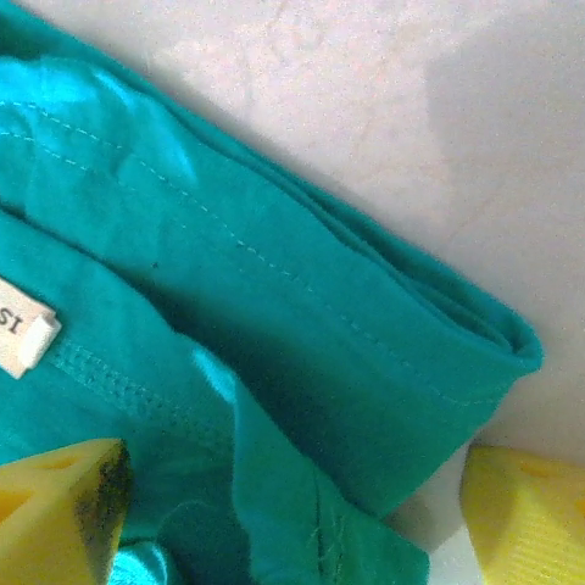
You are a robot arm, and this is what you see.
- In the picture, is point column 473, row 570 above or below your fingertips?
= below
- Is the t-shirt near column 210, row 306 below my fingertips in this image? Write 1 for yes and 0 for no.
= 0
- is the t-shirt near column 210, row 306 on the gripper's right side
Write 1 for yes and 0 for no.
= 0
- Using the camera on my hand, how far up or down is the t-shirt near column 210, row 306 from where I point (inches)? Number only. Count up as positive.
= +1.2
